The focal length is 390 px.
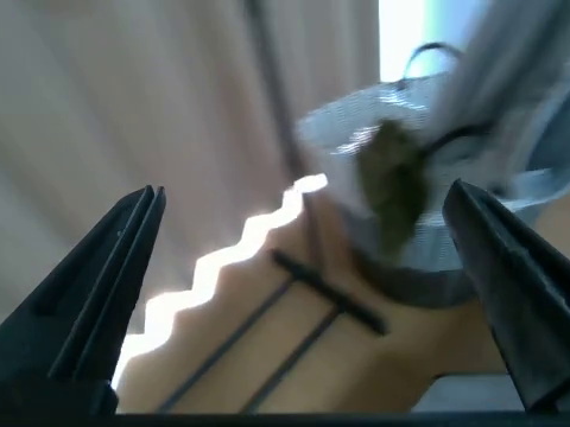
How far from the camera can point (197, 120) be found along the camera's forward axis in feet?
2.948

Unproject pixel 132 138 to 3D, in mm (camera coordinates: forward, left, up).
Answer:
(803, 325, 161)

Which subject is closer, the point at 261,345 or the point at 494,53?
the point at 494,53

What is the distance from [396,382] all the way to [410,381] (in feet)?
0.100

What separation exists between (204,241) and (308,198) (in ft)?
1.263

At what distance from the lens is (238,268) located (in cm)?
114.1

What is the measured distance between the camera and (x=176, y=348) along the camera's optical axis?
39.35 inches

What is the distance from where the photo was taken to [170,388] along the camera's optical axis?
92.8 cm

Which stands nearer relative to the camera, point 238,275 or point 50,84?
point 50,84

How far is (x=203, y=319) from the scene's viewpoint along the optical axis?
1043mm

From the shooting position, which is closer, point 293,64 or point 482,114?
point 482,114

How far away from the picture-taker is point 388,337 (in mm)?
915

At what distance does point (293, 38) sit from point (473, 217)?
3.213 feet

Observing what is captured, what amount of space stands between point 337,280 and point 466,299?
31.6 cm

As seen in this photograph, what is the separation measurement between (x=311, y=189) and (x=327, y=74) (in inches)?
14.44

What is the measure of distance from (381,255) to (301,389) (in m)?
0.374

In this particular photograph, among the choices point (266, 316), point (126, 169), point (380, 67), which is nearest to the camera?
point (126, 169)

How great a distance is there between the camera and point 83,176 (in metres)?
0.750

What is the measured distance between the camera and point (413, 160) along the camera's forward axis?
2.017ft

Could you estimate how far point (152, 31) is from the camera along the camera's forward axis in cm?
74.5

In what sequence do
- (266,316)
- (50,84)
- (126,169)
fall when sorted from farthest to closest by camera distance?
(266,316) > (126,169) > (50,84)

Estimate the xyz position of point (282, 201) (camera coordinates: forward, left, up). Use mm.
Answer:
(1248, 11, 41)

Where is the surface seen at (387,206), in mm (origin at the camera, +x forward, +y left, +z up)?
(650, -172, 11)
